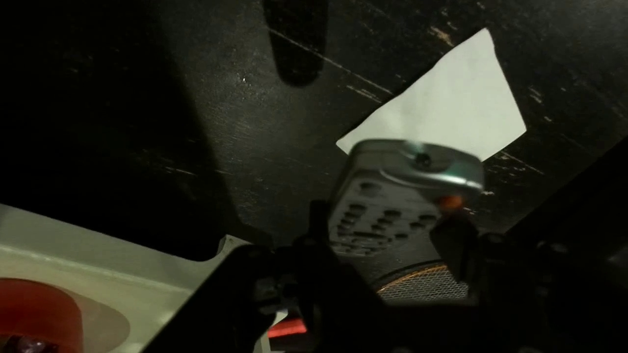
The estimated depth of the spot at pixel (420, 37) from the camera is 30 cm.
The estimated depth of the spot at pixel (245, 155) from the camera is 35 cm.
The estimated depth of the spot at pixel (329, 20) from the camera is 28 cm.
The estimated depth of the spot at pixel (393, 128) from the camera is 36 cm.
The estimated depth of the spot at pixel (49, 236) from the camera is 28 cm.
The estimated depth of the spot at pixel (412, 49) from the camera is 31 cm.
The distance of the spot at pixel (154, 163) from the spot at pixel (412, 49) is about 25 cm.
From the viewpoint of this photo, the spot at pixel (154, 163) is 34 cm away.
